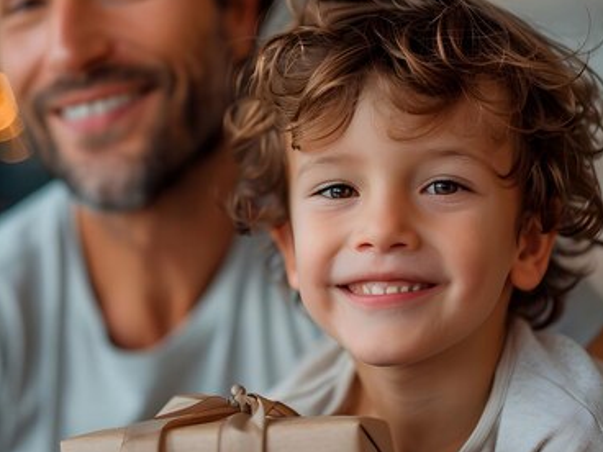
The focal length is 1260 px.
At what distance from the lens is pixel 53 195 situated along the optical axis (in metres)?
1.58

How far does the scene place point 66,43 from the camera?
129 centimetres

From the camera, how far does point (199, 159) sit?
1.42 metres

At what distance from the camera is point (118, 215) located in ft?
4.69

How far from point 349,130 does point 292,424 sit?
0.69 ft

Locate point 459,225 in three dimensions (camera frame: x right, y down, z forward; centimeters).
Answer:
(11, 0, 85)

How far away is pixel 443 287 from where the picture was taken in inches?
33.8

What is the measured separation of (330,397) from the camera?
103cm

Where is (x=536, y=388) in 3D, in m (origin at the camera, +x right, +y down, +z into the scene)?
(0.17, 0.12, 0.91)

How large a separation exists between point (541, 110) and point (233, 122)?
0.28 m

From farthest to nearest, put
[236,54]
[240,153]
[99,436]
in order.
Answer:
1. [236,54]
2. [240,153]
3. [99,436]

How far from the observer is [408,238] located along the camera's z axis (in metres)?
0.84

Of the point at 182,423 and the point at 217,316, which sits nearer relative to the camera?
the point at 182,423

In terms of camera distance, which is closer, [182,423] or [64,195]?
[182,423]

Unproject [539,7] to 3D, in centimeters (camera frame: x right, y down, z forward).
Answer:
(89, -82, 477)

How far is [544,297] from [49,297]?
635mm

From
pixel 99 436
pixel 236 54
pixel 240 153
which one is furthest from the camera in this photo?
pixel 236 54

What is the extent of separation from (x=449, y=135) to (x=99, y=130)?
0.59 metres

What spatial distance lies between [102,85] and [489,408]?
60cm

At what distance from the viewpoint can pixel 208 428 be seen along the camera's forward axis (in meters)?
0.78

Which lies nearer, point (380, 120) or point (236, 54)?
point (380, 120)

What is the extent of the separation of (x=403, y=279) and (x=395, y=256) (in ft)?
0.06

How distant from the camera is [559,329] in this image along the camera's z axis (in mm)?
1173
